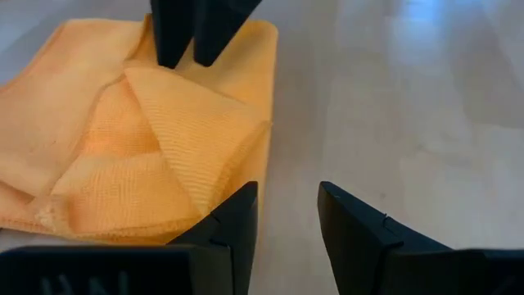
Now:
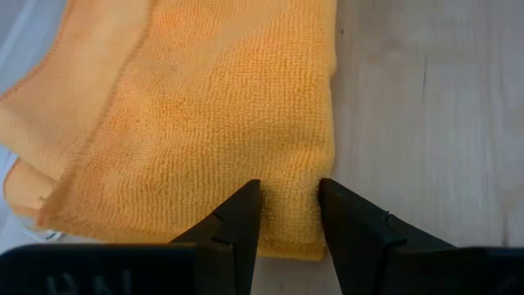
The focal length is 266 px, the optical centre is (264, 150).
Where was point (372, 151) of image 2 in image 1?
hidden
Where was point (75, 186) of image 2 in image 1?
hidden
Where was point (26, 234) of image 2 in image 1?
out of view
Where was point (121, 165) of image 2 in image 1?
hidden
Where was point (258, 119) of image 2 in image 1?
hidden
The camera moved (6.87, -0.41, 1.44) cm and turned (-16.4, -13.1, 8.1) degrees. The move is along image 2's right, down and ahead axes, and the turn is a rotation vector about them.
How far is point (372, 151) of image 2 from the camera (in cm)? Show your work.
Match in image 1: hidden, so can't triangulate
Estimated depth ≈ 10.7 cm
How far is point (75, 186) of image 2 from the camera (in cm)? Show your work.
Match in image 1: hidden, so can't triangulate
Estimated depth ≈ 12.1 cm
